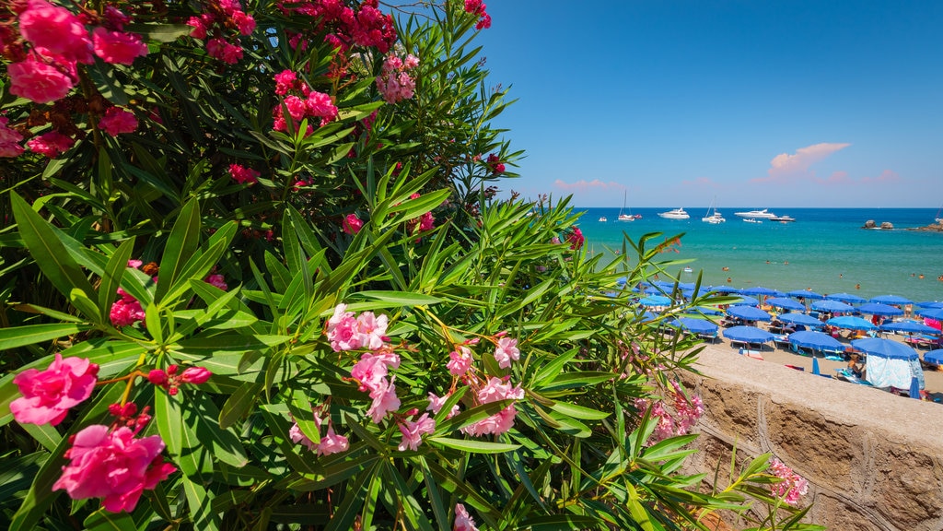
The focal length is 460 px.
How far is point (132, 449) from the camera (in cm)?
29.2
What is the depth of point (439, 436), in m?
0.438
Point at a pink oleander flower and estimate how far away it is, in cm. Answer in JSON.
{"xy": [112, 466], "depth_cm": 29.1}
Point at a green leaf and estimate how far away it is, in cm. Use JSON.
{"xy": [49, 251], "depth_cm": 33.0}
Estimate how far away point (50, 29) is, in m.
0.405
